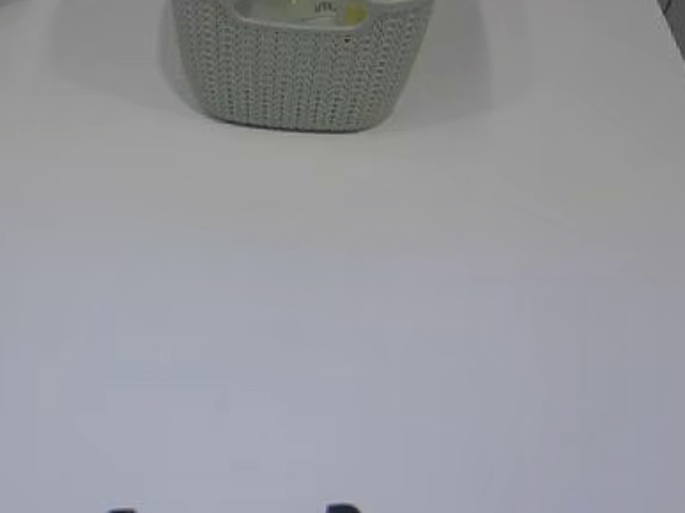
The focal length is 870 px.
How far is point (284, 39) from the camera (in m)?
0.464
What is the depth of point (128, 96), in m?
0.542
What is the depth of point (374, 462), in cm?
38.3
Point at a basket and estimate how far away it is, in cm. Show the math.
Pixel: (262, 68)
Edge pixels: (179, 46), (418, 46)
Span in pixels = 418 − 179 = 239 px
True span ≈ 13.3 cm
Depth = focal length × true span ÷ span in pixels = 870 × 13.3 ÷ 239 = 48.4 cm
